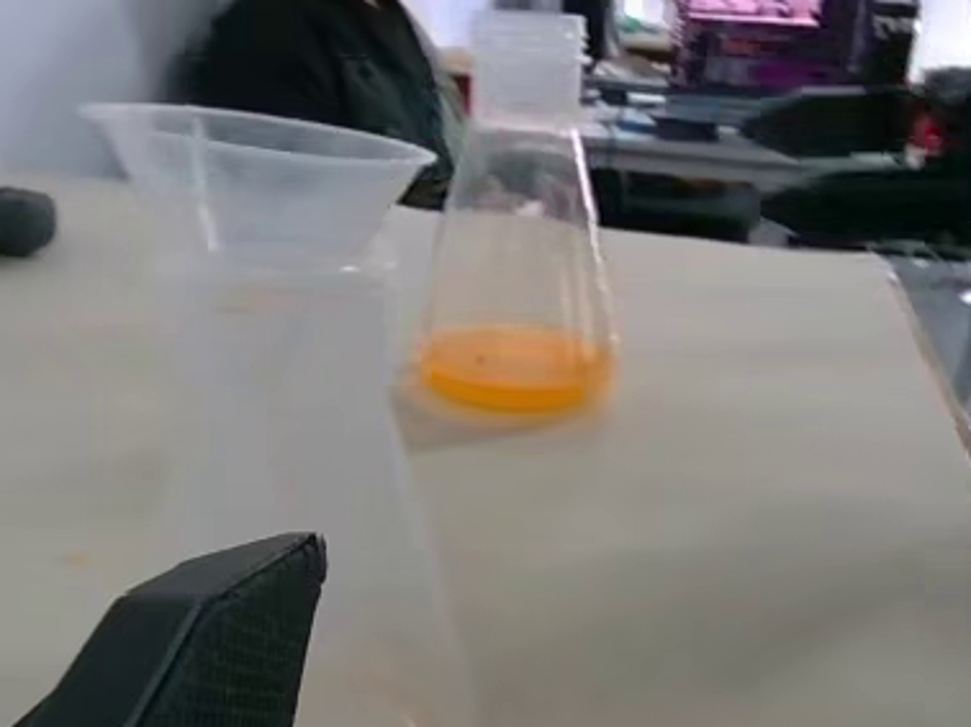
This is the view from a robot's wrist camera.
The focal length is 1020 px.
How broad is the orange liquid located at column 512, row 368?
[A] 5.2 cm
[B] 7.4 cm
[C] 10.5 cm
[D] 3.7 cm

D

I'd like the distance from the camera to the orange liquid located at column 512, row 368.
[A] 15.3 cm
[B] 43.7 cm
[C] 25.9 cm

B

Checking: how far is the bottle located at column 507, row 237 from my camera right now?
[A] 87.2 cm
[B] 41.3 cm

B

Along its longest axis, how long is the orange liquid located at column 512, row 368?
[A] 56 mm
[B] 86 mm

B

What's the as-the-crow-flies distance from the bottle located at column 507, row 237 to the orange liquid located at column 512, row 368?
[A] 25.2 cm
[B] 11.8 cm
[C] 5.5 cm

C

